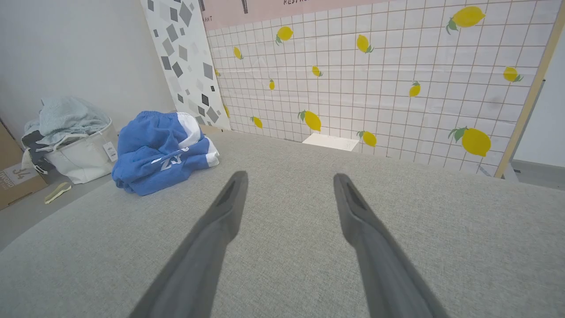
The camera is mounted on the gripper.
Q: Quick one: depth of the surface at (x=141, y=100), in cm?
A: 145.8 centimeters
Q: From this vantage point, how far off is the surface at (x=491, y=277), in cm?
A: 17.6 centimeters
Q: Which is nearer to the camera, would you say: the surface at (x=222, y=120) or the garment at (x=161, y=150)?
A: the garment at (x=161, y=150)
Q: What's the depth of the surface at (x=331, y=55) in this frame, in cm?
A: 79.4 centimeters
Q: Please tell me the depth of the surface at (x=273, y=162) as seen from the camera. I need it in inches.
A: 15.1 inches
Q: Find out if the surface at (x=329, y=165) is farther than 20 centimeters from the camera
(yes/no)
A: yes
